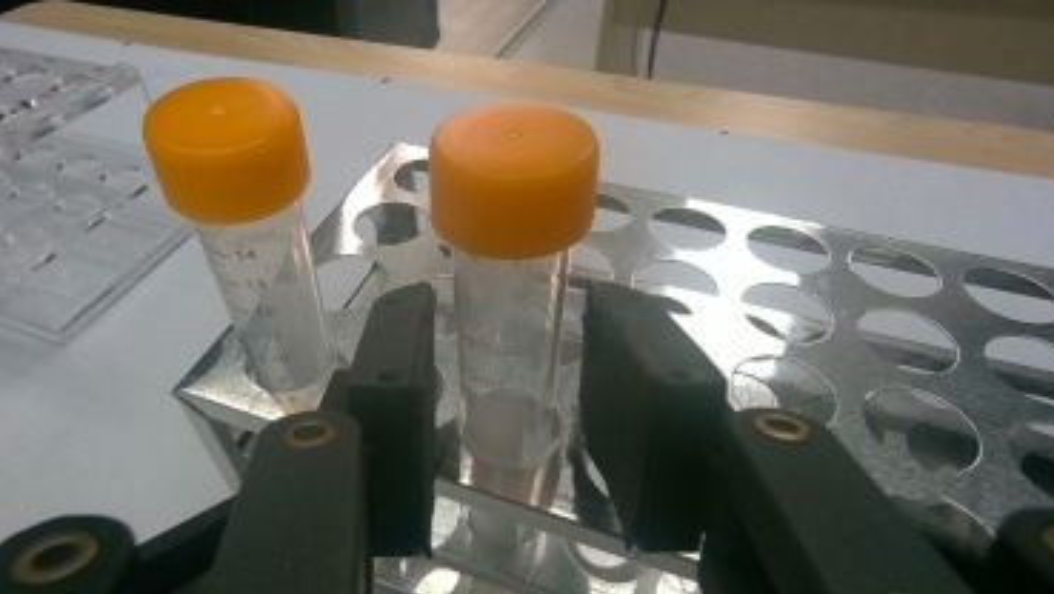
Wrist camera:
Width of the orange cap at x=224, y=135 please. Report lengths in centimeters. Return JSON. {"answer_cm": 2.0}
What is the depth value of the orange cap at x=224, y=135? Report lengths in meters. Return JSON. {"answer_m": 0.080}
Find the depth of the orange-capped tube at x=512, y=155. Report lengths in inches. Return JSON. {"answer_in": 2.8}
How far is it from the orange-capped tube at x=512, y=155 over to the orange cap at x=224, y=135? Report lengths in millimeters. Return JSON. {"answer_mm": 38}
